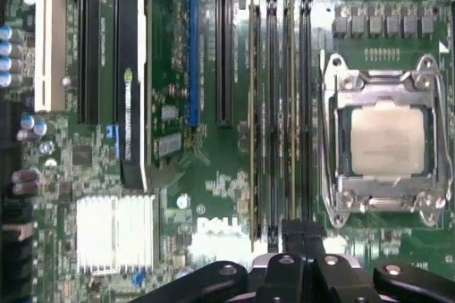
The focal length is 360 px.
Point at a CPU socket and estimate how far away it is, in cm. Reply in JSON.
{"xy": [384, 154], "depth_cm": 20.6}
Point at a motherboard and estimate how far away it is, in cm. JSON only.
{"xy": [297, 53], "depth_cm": 21.4}
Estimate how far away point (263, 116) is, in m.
0.212
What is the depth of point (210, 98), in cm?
21.4
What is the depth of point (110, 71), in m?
0.214
